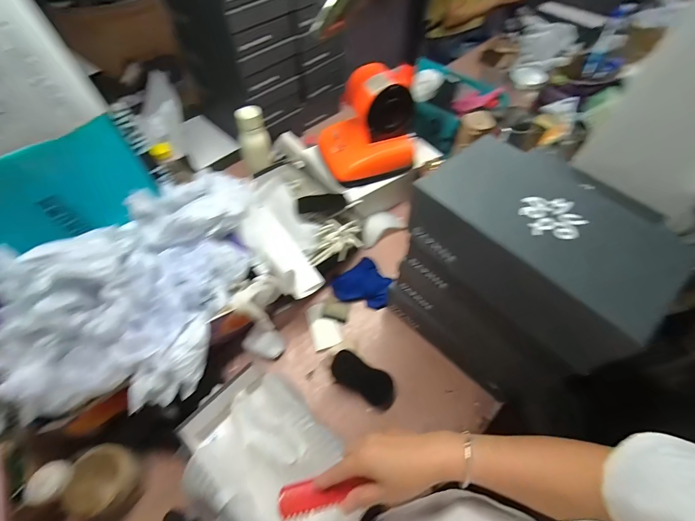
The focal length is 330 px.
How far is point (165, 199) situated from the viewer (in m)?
0.609

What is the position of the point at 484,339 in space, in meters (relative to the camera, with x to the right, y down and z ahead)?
(0.227, 0.132, 0.551)

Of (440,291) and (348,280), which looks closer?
(440,291)

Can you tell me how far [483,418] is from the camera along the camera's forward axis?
628 millimetres

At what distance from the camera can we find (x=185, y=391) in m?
0.525

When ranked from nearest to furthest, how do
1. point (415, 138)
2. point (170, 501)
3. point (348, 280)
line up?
point (170, 501), point (348, 280), point (415, 138)

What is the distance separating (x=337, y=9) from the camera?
0.552m

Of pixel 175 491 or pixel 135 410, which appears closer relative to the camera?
pixel 135 410

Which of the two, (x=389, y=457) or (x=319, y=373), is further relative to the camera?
(x=319, y=373)

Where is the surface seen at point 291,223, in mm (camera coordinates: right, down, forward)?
(-121, -81, 720)

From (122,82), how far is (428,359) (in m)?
2.682

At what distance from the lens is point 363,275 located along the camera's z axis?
0.775 m

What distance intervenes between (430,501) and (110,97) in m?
2.839

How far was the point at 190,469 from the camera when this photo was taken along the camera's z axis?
0.502 metres

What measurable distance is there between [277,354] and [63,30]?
7.982 ft

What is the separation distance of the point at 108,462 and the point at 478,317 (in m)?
0.607

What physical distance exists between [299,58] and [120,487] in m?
1.003

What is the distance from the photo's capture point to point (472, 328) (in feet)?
1.838

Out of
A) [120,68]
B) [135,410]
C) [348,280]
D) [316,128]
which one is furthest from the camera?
[120,68]

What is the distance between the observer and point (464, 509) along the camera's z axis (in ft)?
1.127

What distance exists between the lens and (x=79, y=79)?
1.605 ft

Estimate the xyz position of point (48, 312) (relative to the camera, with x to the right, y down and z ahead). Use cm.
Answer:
(-43.3, 7.5, 48.0)

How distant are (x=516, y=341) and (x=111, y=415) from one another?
681mm
